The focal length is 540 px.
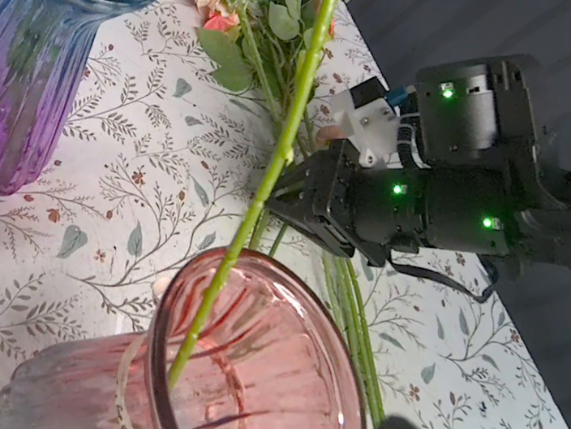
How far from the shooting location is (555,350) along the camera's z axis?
33.19 inches

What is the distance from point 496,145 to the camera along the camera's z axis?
1.361 ft

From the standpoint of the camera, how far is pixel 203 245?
20.33 inches

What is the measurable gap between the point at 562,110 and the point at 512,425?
0.355 meters

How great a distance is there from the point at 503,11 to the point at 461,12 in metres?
0.055

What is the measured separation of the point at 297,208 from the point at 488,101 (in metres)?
0.164

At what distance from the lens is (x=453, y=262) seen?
0.775 metres

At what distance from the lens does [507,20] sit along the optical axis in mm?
835

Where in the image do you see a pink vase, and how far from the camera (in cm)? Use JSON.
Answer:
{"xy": [249, 410], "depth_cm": 27.3}

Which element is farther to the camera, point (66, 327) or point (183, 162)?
point (183, 162)

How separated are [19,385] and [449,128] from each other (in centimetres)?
32.0

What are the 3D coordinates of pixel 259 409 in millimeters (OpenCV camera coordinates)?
(-16, 82, 271)

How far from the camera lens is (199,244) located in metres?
0.514

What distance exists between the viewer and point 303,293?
10.10 inches

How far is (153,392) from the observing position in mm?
190

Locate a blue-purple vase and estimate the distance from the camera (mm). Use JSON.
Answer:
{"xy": [22, 73], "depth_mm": 286}

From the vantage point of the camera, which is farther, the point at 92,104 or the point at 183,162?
the point at 183,162

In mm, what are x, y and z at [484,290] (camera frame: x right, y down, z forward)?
(215, 76, 777)
